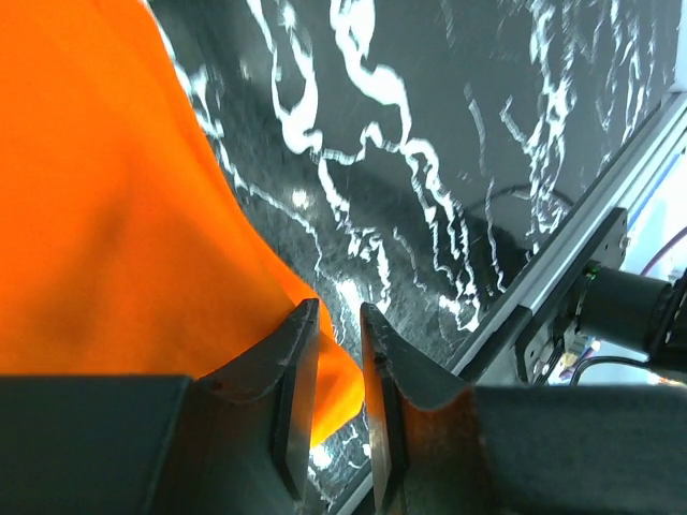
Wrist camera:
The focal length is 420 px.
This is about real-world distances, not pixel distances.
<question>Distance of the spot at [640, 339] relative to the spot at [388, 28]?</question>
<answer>Roughly 30.2 centimeters.</answer>
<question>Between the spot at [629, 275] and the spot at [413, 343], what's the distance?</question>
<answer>22.9 centimeters or so.</answer>
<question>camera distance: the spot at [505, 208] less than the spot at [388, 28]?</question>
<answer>No.</answer>
